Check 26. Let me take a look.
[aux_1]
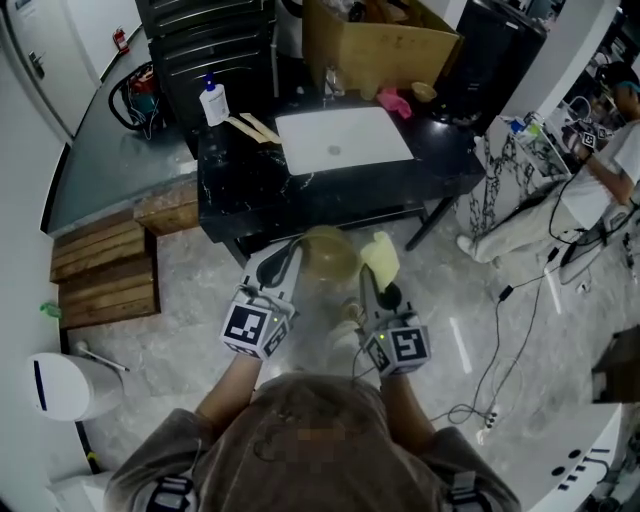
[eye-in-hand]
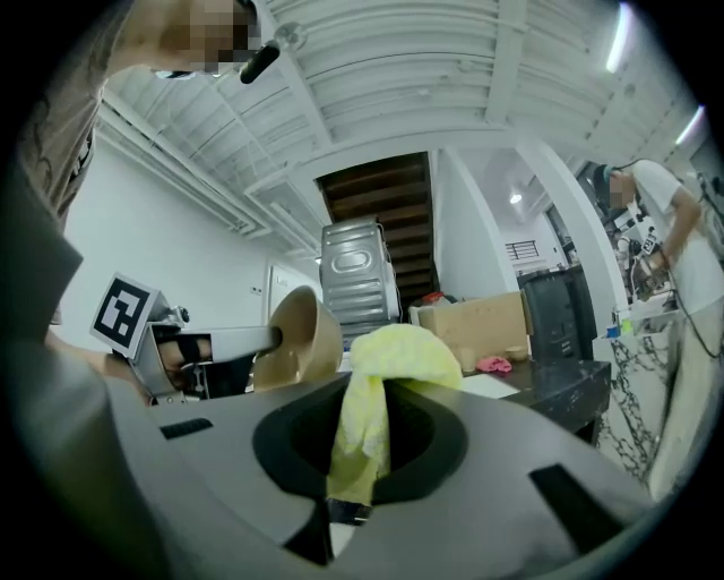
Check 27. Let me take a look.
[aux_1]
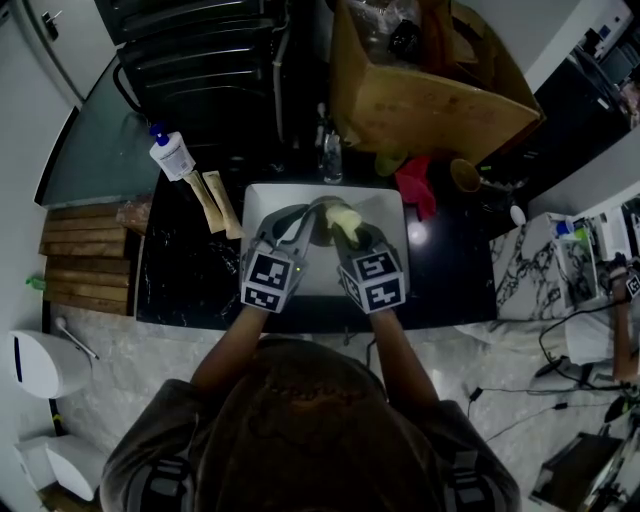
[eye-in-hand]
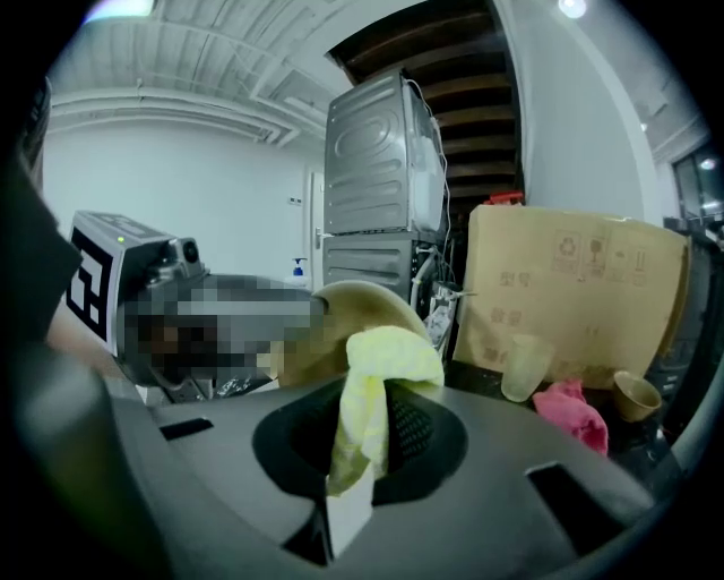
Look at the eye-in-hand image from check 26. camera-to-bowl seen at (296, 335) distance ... 0.19 m
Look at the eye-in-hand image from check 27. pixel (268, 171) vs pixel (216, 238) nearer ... pixel (216, 238)
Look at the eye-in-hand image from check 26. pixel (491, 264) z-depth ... 1.06 m
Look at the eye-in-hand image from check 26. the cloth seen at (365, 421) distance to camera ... 0.08 m
